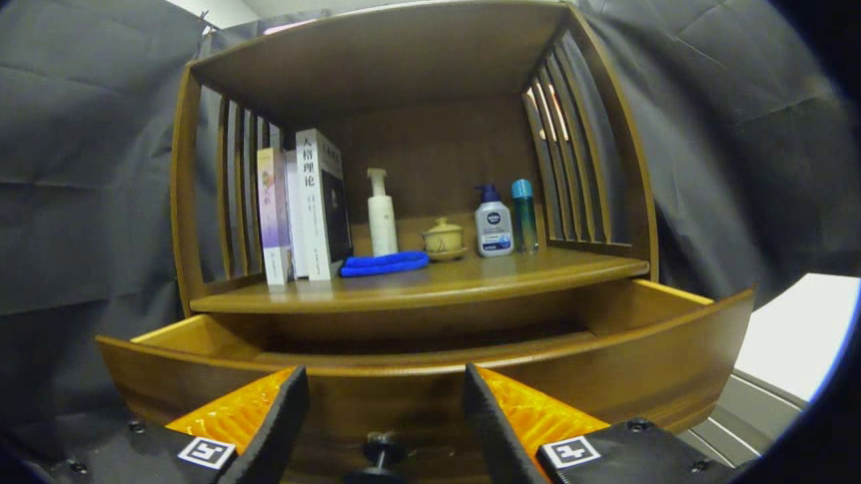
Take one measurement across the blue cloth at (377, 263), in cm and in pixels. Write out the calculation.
Actual span ≈ 13.5 cm
Edges: (341, 267), (428, 259)
Apparent span = √((428 − 341)² + (267 − 259)²) = 87 px
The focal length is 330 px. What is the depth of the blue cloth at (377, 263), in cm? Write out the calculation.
Depth = focal length × actual span ÷ apparent span = 330 × 13.5 ÷ 87 = 51.2 cm
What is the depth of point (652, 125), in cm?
78.9
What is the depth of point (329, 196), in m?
0.534
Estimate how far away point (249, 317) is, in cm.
41.9
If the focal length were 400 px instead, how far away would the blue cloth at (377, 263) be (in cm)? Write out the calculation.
Depth = focal length × actual span ÷ apparent span = 400 × 13.5 ÷ 87 = 62.1 cm
